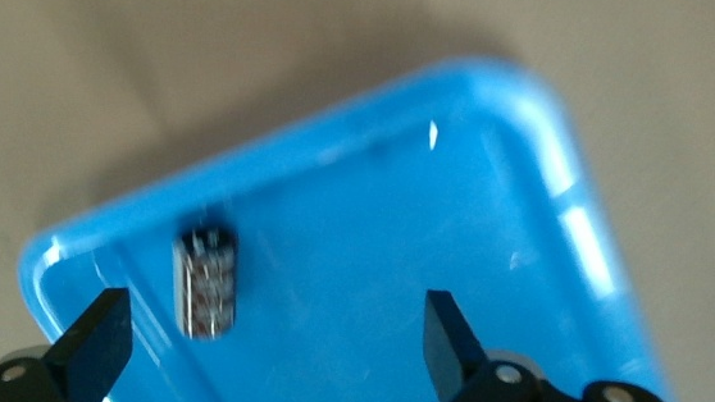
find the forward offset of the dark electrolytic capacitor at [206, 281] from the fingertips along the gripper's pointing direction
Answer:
69 mm.
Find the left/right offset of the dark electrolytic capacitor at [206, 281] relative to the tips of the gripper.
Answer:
Left: 38 mm.
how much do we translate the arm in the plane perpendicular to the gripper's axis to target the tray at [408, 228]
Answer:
Right: 55 mm; up: 12 mm.
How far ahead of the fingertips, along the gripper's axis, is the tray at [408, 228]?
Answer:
62 mm.
